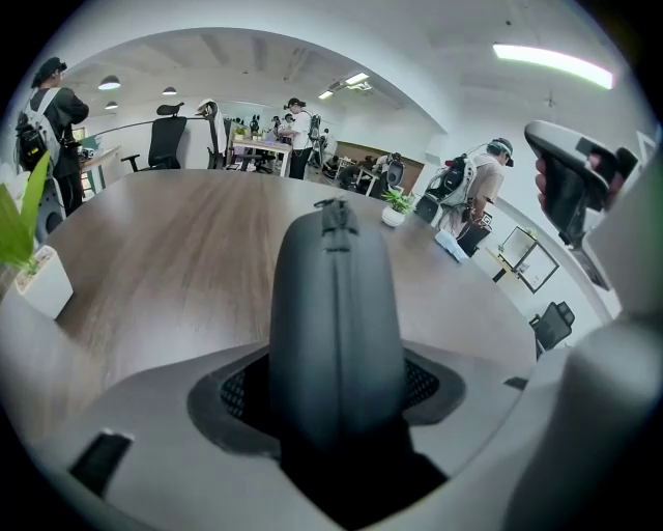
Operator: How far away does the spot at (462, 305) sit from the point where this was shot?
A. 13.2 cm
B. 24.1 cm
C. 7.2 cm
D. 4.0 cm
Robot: B
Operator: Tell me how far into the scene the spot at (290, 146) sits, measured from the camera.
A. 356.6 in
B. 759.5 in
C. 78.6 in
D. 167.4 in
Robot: C
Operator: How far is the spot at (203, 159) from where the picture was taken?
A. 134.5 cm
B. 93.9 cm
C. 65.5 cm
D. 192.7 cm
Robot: A
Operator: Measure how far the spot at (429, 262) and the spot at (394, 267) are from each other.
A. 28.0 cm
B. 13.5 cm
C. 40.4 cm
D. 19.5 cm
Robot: B
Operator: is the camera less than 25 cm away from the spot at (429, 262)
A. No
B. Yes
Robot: A
